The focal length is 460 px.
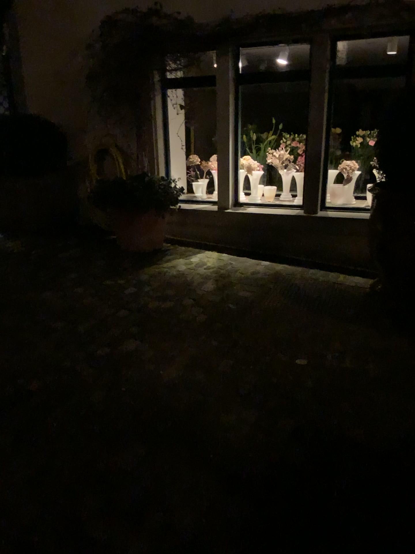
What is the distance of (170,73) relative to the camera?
12.8 feet

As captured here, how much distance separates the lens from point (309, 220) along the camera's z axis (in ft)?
13.3

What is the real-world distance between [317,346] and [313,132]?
201 centimetres

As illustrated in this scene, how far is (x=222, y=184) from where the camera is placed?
4320 mm

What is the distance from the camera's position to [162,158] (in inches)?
177

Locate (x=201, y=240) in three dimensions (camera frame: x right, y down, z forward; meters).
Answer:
(-0.05, -0.30, 4.43)

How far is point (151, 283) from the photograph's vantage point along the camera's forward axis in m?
3.49

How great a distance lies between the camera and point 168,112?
3973 mm

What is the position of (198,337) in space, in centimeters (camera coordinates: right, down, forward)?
(-5, 39, 271)

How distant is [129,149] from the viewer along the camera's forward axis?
14.9 feet

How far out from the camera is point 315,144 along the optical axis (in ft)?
12.7

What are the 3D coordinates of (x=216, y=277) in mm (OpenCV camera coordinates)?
(76, 48, 3656)

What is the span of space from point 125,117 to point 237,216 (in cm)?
139

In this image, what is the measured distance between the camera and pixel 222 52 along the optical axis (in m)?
3.91
